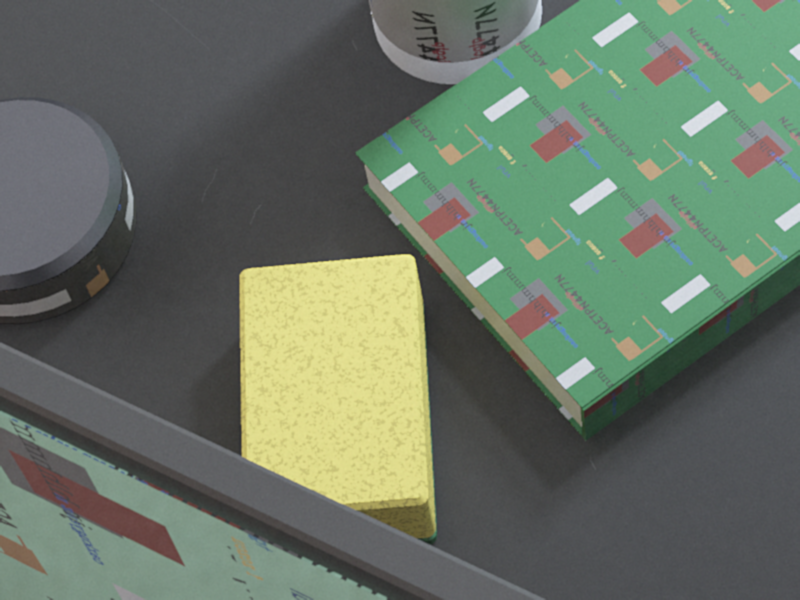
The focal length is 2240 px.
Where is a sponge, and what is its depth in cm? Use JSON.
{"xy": [341, 385], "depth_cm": 78.5}
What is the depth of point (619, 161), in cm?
83.2
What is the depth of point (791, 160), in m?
0.82
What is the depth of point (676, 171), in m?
0.83
